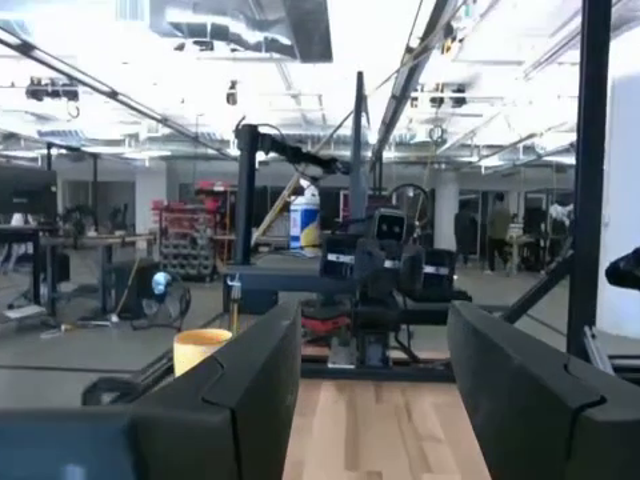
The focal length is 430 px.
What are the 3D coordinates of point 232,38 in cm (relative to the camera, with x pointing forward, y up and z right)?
(345.8, 160.3, -68.9)

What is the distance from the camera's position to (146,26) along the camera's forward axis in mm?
3276

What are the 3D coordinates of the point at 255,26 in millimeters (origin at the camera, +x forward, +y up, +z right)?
(3296, 1622, -487)

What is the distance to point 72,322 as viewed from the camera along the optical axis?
3.275 m

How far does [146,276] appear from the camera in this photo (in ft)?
11.488

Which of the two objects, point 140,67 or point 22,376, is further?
point 140,67

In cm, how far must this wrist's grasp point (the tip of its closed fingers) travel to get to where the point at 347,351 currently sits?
62.0

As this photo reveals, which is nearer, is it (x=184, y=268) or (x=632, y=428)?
(x=632, y=428)

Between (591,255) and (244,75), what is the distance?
4093 mm

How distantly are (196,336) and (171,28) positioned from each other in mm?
3351

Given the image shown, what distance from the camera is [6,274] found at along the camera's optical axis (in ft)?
12.227

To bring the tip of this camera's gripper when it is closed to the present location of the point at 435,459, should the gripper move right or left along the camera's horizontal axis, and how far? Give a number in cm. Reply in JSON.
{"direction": "right", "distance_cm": 10.3}

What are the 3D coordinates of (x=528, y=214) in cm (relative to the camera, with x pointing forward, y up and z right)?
(428.4, 26.4, 211.8)

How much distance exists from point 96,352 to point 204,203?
6.165 ft

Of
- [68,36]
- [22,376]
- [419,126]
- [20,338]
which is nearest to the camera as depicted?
[22,376]

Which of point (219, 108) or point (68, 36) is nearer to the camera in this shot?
point (68, 36)

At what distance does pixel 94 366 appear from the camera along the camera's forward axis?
2564 millimetres

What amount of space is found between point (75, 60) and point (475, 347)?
4.636 m

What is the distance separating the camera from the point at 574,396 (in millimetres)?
59

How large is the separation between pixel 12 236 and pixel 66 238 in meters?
0.415

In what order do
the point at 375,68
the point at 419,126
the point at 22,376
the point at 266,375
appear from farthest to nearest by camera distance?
the point at 419,126, the point at 375,68, the point at 22,376, the point at 266,375

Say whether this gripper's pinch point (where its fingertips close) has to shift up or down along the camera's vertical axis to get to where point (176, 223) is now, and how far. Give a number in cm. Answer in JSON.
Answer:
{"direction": "up", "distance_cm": 17.8}

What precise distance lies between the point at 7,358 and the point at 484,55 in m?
4.115

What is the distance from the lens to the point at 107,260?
3563 mm

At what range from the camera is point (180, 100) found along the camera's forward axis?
14.539 ft

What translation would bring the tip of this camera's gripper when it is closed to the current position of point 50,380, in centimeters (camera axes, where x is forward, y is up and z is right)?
(226.6, -74.4, -147.7)

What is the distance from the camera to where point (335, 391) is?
57.2cm
